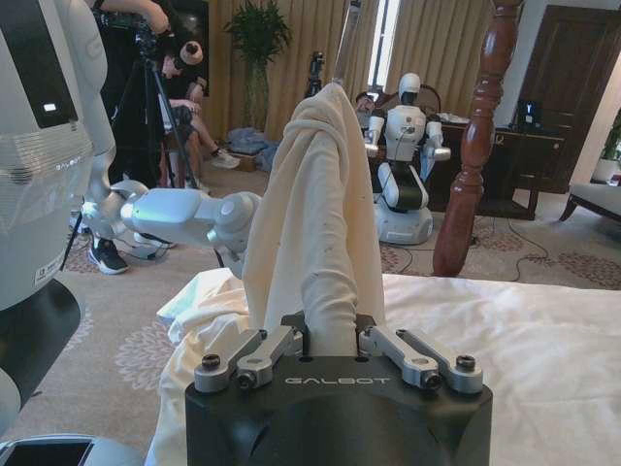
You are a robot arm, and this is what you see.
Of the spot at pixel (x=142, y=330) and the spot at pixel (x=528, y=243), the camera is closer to the spot at pixel (x=142, y=330).
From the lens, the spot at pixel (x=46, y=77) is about 1.3 ft away.
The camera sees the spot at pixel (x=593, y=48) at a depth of 13.8 ft.
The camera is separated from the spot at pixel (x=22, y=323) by 1.5 ft.
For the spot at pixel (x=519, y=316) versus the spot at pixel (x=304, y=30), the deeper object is the spot at pixel (x=304, y=30).
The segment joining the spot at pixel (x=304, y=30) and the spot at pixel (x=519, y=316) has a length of 15.5 ft.
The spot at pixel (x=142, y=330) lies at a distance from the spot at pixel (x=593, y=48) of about 17.5 ft.
